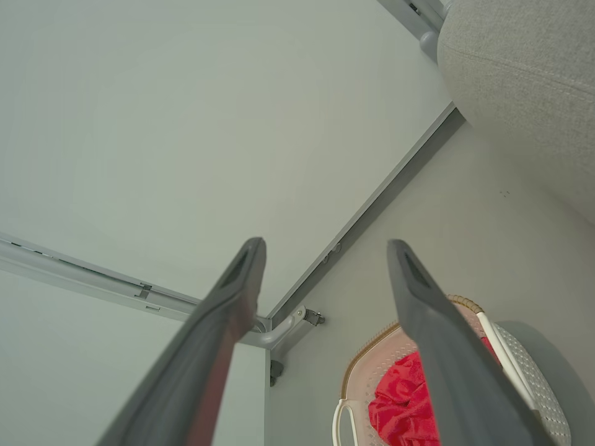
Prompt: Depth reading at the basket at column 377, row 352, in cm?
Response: 51 cm

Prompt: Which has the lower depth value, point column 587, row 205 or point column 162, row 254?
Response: point column 587, row 205

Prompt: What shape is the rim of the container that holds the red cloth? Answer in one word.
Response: Oval

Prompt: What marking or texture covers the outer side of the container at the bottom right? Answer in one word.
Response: Dotted

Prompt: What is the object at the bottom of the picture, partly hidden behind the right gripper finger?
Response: It is a basket with pale handles and red cloth inside.

